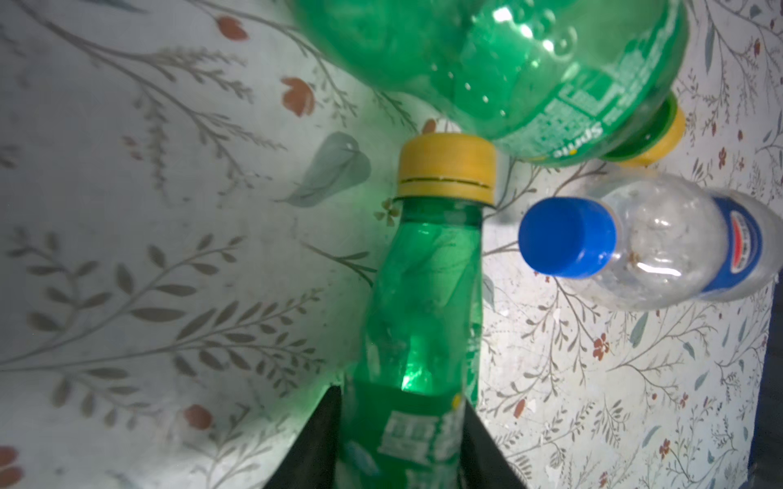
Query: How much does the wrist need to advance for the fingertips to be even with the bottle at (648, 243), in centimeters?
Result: The bottle at (648, 243): 3.6 cm.
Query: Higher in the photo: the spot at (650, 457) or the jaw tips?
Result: In the photo, the jaw tips appear higher than the spot at (650, 457).
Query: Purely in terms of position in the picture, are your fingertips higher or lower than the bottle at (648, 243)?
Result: The fingertips are lower in the picture.
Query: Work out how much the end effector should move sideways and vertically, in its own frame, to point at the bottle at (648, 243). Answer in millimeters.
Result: Go 104 mm right and 39 mm up.
